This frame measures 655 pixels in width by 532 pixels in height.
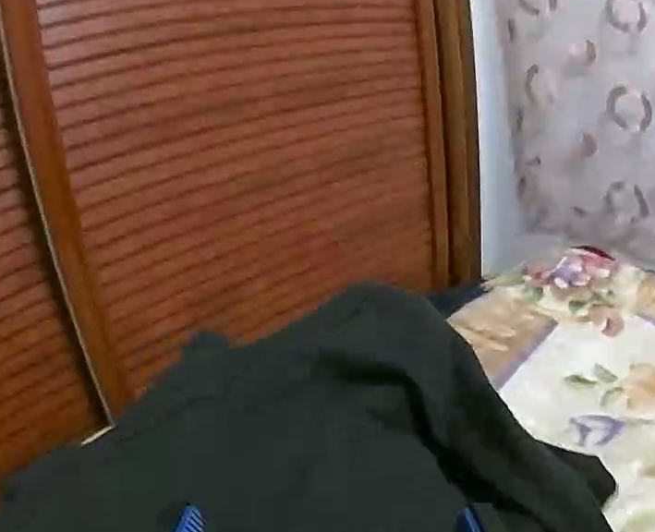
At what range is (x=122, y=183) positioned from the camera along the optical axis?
547mm

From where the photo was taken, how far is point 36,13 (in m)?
0.442

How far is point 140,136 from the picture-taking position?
550mm

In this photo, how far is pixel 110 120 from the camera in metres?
0.521
